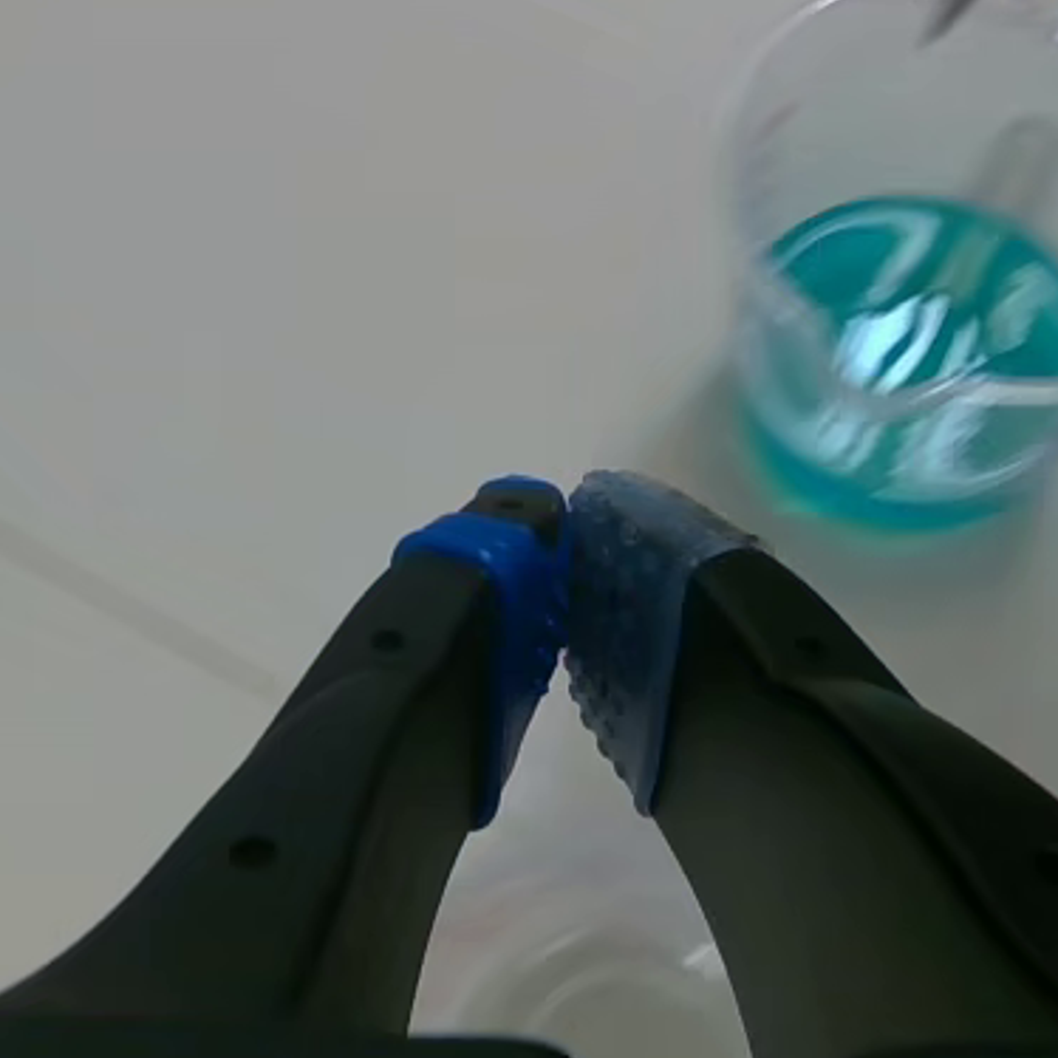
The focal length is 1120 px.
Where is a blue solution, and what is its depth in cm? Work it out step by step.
Pixel: (937, 289)
Edge pixels: (929, 199), (929, 527)
Size in the image = 527 - 199 = 328 px
Real size ≈ 7.6 cm
Distance from the camera = focal length * real size / size in the image = 1120 * 7.6 / 328 = 26.0 cm
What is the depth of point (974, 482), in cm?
22.5
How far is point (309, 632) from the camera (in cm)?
25.8
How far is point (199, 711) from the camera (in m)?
0.254
